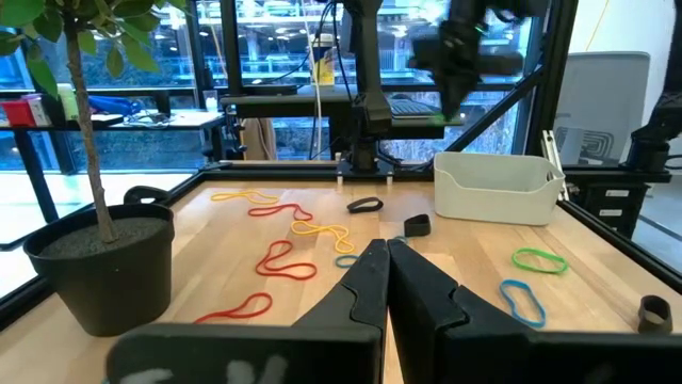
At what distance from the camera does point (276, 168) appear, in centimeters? 82.3 cm, roughly.
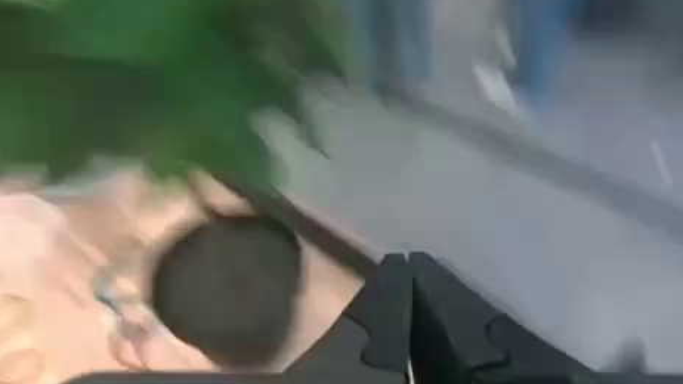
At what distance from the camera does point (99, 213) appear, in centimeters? 53.1 cm, roughly.
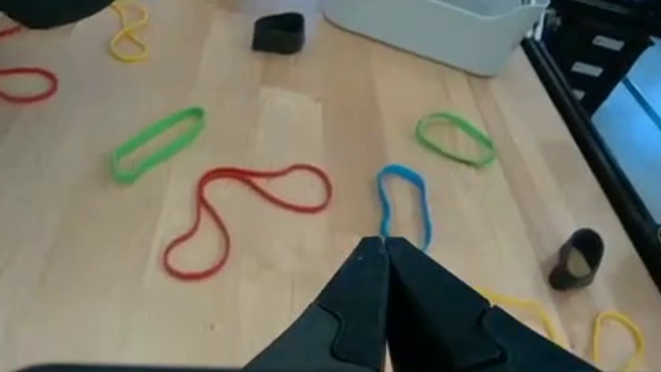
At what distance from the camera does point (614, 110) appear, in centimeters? 239.0 cm, roughly.
